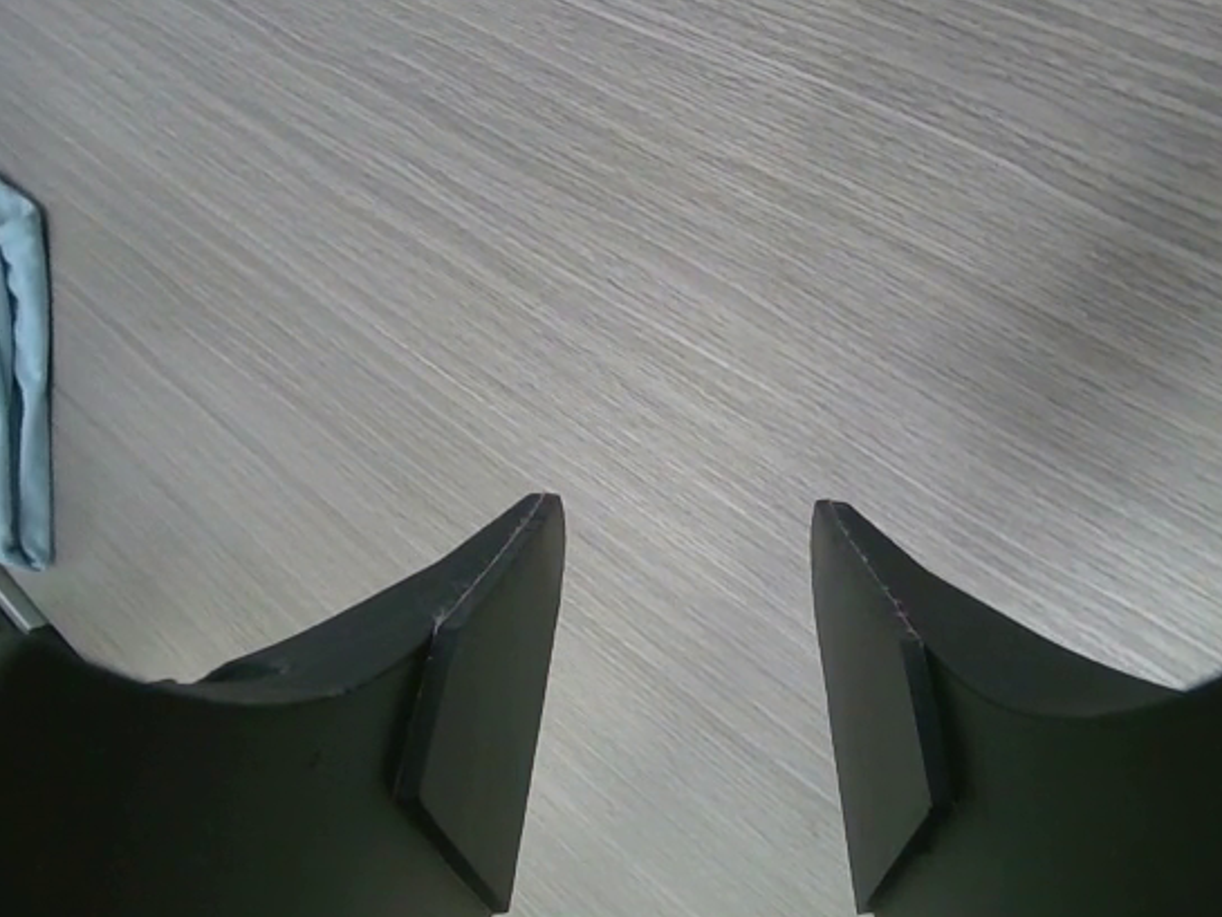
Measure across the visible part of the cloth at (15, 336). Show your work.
Real span ~ 23.5 cm
Edge pixels: (15, 191), (15, 563)
Apparent span = 563 - 191 = 372 px
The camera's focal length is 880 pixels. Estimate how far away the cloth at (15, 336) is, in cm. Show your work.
Distance from the camera = focal length * real span / apparent span = 880 * 23.5 / 372 = 55.6 cm
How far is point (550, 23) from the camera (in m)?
0.33
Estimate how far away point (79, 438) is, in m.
0.53
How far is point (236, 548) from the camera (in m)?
0.46
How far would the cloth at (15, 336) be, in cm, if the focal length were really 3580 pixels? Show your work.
Distance from the camera = focal length * real span / apparent span = 3580 * 23.5 / 372 = 226.2 cm
